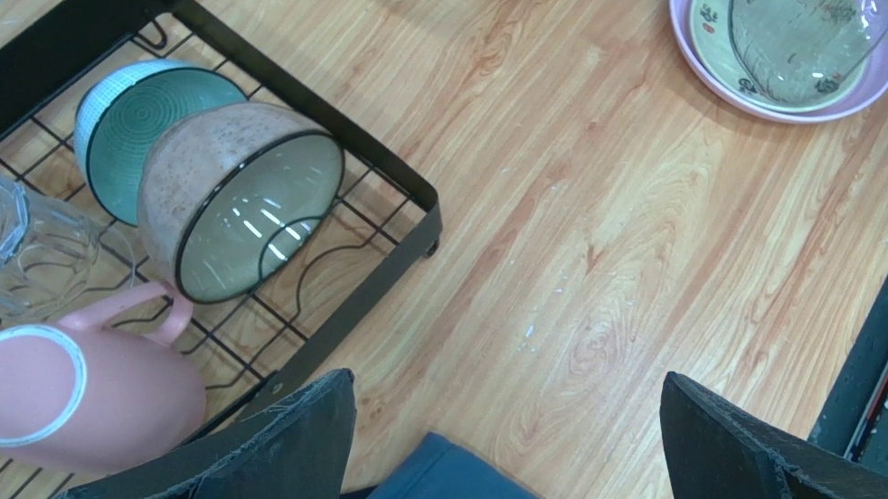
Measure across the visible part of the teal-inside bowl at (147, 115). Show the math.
Actual span ~ 9.2 cm
Edges: (87, 184), (194, 65)
Span in pixels = sqrt((194 - 87)**2 + (184 - 65)**2) = 160 px
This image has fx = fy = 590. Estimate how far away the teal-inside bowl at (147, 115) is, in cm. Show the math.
Distance from the camera = focal length * actual span / span in pixels = 590 * 9.2 / 160 = 33.9 cm
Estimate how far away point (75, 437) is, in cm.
27.3
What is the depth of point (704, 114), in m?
0.48
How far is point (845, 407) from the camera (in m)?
0.43
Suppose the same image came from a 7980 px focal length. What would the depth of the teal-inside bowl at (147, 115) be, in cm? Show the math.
Distance from the camera = focal length * actual span / span in pixels = 7980 * 9.2 / 160 = 458.9 cm
